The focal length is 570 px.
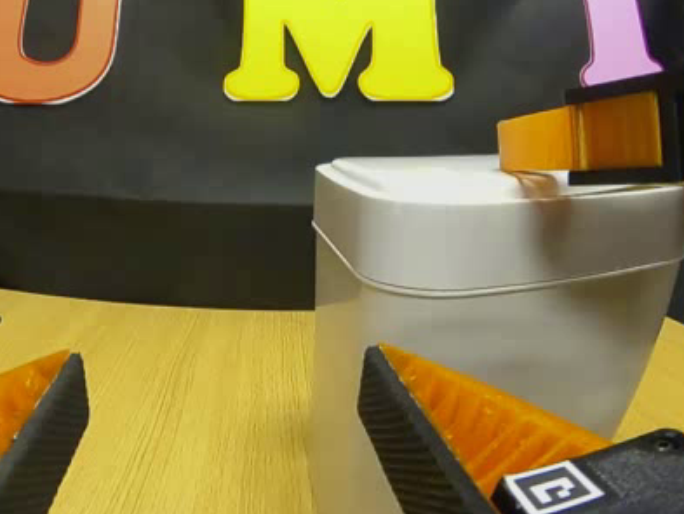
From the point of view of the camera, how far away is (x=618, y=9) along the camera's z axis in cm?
71.4

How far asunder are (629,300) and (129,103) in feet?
2.213

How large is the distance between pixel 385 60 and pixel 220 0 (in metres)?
0.253

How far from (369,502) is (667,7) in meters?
0.904

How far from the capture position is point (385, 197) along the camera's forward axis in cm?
22.5

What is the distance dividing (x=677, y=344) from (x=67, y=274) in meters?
0.828

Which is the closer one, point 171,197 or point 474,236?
point 474,236

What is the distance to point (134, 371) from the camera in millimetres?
552

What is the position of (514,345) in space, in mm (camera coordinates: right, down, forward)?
(77, 47, 237)

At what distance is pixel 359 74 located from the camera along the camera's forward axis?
71.9 cm

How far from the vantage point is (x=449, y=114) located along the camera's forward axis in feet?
2.421

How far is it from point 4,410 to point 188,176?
64.3 cm

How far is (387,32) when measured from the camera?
2.324 feet

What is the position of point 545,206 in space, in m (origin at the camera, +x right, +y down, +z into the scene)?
(0.084, -0.019, 0.217)

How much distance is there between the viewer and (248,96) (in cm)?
71.0

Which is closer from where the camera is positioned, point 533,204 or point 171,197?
point 533,204

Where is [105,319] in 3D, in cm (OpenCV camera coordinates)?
(-29.5, 10.2, 66.7)

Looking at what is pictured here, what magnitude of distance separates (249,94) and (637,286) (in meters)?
0.601

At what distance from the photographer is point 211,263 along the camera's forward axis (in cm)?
74.5

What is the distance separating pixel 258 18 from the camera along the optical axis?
0.691 m
